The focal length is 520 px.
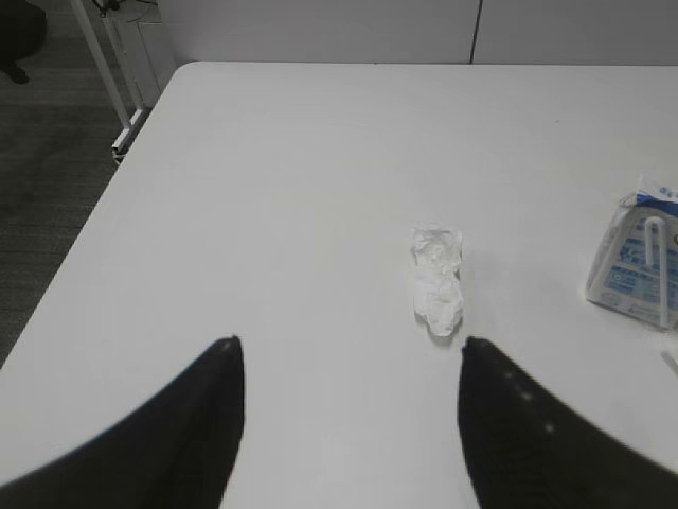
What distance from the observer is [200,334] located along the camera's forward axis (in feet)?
1.343

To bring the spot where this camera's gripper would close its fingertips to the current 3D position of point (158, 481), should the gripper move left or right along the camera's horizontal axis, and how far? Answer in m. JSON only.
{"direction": "left", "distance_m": 0.027}

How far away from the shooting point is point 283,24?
64.3 centimetres

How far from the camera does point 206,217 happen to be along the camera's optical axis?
0.498 m

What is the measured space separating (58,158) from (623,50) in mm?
1476

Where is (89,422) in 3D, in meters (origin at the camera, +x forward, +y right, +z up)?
(0.362, -0.174, -0.126)

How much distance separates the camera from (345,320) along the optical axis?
415 mm

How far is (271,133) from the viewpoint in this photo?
58.9 cm

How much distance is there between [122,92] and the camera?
5.560ft

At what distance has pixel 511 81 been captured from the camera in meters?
0.651

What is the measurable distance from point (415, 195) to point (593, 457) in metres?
0.448

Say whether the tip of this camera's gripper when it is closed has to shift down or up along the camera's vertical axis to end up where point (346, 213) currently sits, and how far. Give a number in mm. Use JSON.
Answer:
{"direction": "up", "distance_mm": 58}

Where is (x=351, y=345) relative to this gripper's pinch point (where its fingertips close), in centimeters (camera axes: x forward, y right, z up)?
(27.9, 0.5, -4.8)

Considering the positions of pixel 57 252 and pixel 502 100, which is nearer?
pixel 502 100

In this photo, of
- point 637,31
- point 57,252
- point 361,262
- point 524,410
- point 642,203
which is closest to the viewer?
point 524,410

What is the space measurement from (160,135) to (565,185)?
0.437 meters

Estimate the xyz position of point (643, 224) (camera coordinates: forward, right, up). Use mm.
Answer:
(356, 205, 11)

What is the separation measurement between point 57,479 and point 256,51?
668mm

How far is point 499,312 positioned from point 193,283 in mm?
255

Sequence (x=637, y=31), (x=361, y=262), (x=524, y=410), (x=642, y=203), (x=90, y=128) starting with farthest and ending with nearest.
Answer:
(x=90, y=128) → (x=637, y=31) → (x=361, y=262) → (x=642, y=203) → (x=524, y=410)

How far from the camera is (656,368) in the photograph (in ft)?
1.259

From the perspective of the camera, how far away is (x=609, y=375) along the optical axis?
38.1 cm

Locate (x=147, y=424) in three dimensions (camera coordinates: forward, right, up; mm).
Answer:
(81, -30, -29)

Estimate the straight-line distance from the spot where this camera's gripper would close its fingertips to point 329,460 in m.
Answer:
0.249

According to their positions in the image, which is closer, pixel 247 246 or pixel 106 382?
pixel 106 382

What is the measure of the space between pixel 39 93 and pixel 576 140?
1800mm

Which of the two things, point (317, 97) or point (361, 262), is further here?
point (317, 97)
